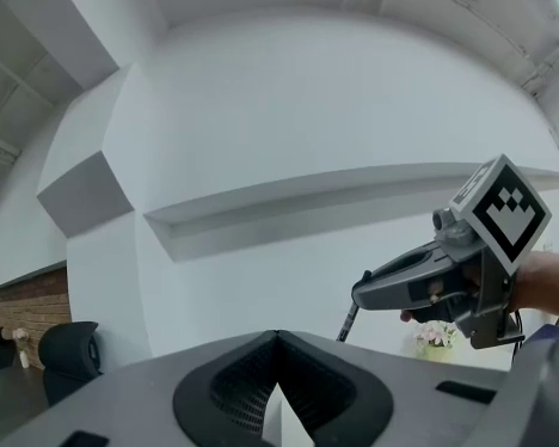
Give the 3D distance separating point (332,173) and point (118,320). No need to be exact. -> approximately 0.77 m
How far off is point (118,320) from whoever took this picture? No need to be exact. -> approximately 0.37 m
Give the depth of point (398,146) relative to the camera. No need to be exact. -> approximately 0.53 m
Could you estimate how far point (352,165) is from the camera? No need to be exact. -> approximately 0.50 m
